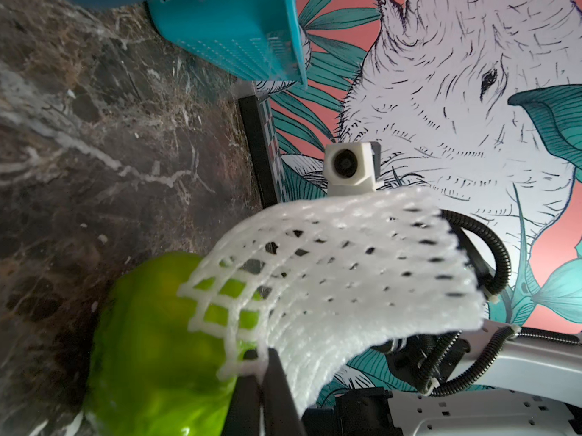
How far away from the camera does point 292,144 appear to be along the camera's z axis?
2.235 ft

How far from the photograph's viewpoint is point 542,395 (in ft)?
1.082

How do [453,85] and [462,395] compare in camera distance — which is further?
[453,85]

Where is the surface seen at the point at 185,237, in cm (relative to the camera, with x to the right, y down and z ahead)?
(-8.1, 1.4, 20.9)

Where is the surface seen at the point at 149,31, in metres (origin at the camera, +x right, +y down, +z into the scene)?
(-0.104, -0.129, 0.193)

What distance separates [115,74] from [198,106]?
0.391 ft

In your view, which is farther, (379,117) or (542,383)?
(379,117)

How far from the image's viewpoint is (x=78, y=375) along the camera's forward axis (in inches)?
4.28

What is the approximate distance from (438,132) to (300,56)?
538 mm

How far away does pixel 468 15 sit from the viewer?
606 mm

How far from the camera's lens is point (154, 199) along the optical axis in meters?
0.175

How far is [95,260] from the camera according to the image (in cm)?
12.3

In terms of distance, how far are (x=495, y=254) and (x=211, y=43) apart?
0.279 metres

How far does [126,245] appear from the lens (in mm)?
145

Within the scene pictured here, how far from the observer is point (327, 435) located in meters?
0.429

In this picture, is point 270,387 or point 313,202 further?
point 313,202

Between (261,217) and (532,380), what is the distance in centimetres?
36.5

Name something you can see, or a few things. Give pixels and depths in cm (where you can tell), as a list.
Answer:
- yellow-green custard apple (159, 364): 9.3 cm
- white foam net (336, 271)
